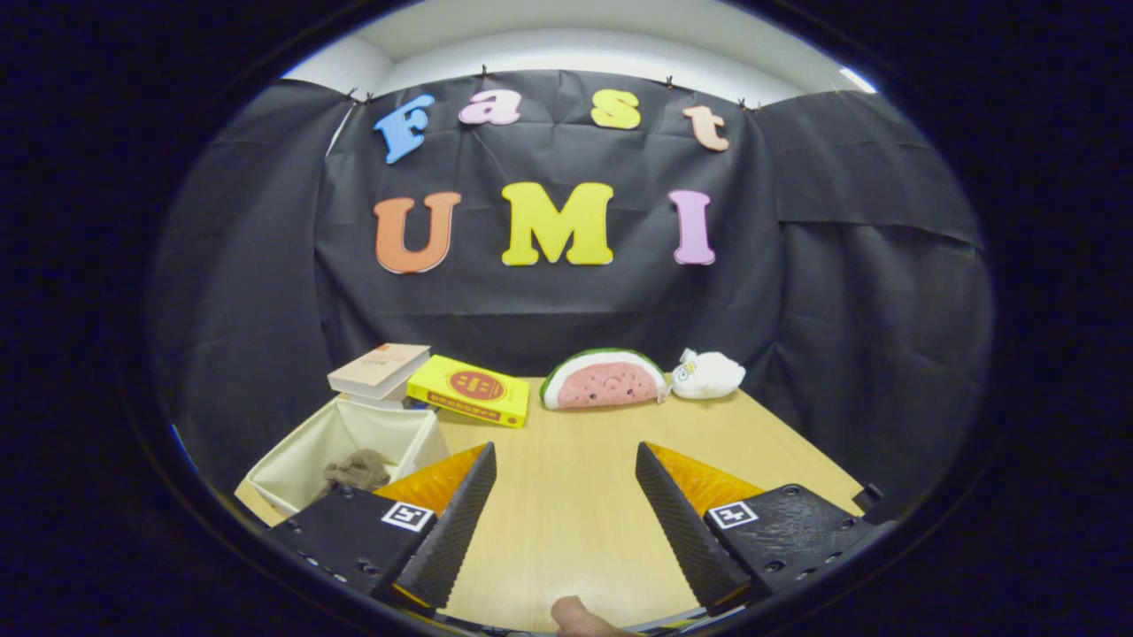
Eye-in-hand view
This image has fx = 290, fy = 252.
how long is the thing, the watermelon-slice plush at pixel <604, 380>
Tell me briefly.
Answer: Maybe 0.271 metres.
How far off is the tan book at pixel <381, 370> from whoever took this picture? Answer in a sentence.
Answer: It's roughly 0.554 metres from the lens.
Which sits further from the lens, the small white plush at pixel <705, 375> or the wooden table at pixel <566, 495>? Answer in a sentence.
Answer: It's the small white plush.
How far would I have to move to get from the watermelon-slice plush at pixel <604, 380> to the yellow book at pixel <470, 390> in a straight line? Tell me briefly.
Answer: Estimated: 0.297 metres.
